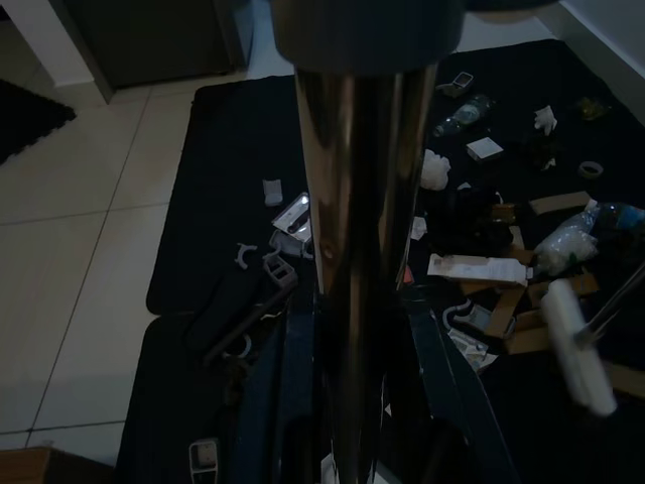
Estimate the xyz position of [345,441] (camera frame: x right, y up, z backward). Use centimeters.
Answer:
(0.4, -5.4, -11.0)

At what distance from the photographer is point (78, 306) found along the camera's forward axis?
0.861m

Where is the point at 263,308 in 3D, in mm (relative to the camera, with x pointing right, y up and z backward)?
(-124, -128, -776)

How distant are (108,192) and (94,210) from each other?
6.7 cm

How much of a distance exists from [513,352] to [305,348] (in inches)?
28.39

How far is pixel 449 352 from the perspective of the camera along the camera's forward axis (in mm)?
73

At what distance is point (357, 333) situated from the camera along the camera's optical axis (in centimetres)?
8.3

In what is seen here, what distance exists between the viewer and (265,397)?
0.221ft

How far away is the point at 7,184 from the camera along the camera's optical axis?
3.781 ft

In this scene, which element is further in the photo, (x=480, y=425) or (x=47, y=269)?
(x=47, y=269)

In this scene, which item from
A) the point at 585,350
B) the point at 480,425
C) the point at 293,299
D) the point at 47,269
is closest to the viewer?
the point at 480,425

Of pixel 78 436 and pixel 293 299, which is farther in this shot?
pixel 78 436

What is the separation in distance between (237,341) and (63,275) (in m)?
0.476

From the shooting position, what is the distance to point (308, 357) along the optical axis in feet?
0.241

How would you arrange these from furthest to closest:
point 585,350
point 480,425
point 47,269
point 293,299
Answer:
point 47,269, point 585,350, point 293,299, point 480,425

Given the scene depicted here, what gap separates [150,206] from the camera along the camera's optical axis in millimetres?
1025

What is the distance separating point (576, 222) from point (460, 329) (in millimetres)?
312

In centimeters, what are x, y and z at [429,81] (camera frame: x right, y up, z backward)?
(1.5, 2.4, -6.1)

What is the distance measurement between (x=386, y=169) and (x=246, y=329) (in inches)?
28.88

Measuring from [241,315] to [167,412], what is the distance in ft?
0.675

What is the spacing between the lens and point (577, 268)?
78.4cm

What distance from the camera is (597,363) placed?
25.32 inches
